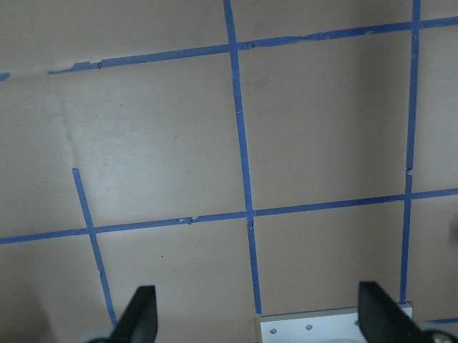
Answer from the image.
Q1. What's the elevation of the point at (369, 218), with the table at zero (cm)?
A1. 0.0 cm

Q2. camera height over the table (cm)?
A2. 46.3 cm

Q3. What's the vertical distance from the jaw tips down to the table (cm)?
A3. 32.7 cm

